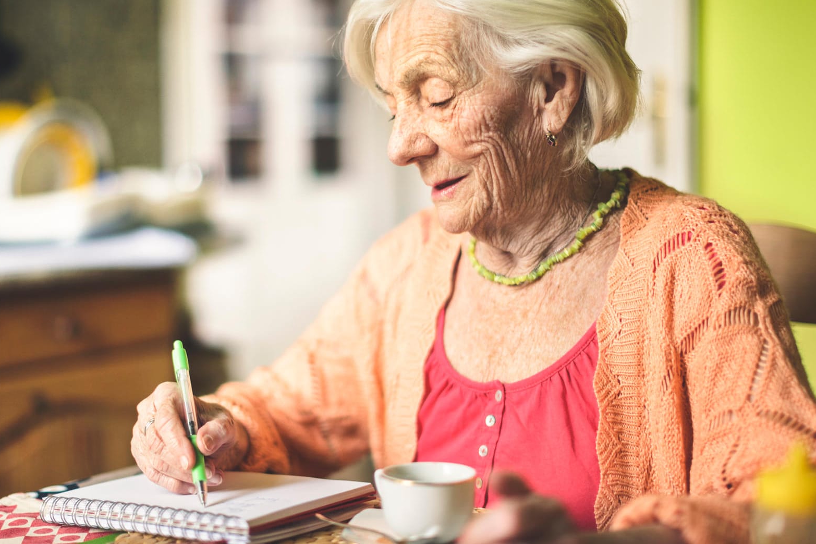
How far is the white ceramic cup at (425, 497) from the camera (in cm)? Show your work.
Endpoints: (375, 486), (475, 486)
Actual span ≈ 8.5 cm
Span in the image = 475 - 375 = 100 px
Focal length ≈ 850 px
Depth = focal length × actual span / span in the image = 850 × 8.5 / 100 = 72.2 cm
